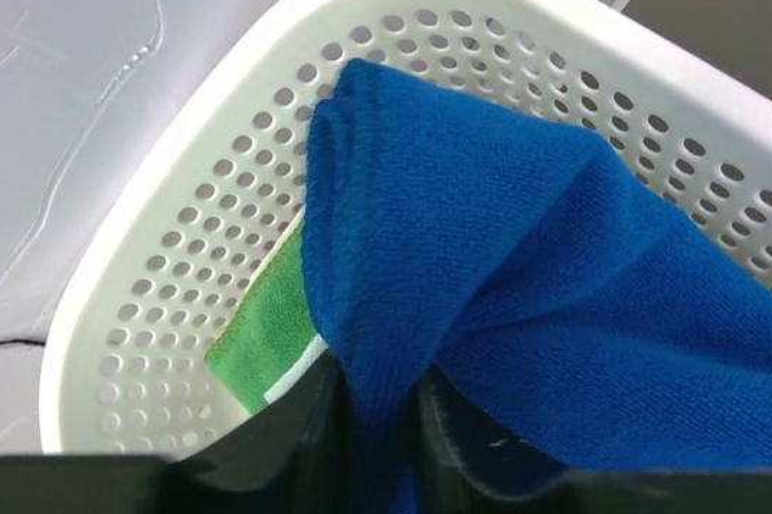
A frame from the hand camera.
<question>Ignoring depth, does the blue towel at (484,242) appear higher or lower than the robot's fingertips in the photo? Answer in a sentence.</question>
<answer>In the photo, the blue towel at (484,242) appears higher than the robot's fingertips.</answer>
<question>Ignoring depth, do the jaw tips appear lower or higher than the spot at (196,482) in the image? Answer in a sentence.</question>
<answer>In the image, the jaw tips appear higher than the spot at (196,482).</answer>
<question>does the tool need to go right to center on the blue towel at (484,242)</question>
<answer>Yes.</answer>
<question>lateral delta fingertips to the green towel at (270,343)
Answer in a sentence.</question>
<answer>My estimate is 0.042 meters to the left.</answer>
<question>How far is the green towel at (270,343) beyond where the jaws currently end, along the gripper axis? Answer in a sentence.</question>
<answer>It's 0.045 meters.</answer>
